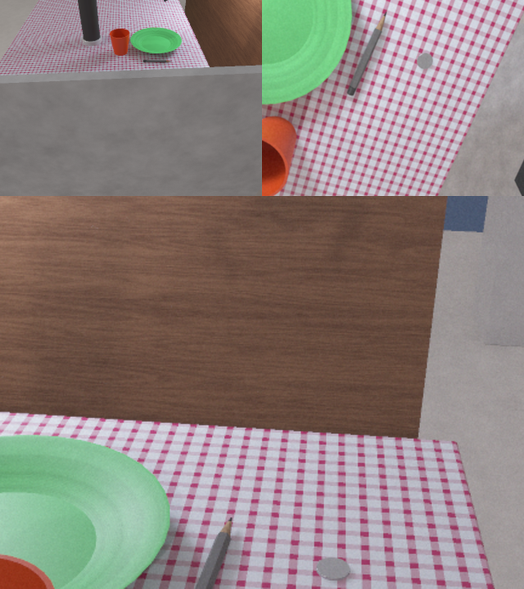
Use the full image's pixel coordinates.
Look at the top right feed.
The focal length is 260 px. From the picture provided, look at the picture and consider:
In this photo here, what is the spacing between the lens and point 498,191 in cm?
79.3

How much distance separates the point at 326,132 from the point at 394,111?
10.2 centimetres

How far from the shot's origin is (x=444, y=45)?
354 mm

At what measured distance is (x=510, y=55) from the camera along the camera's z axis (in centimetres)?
95.3

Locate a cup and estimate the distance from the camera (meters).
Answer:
[264,153], 0.357 meters

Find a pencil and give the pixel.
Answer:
(366, 56)

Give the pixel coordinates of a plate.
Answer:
(265, 25)

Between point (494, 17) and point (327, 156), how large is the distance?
11.84 inches

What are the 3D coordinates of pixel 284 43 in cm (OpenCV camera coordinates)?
(-13.9, -6.9, 32.6)

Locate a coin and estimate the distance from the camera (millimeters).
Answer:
(424, 61), 355 millimeters

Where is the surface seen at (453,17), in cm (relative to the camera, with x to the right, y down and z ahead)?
(7.8, -10.4, 34.5)

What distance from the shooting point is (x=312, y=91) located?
351 mm

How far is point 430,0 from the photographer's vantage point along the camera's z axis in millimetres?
336

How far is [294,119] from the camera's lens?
1.178ft

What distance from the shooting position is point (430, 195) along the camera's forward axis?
0.419m

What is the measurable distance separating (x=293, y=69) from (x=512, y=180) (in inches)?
26.88

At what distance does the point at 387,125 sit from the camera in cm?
37.7
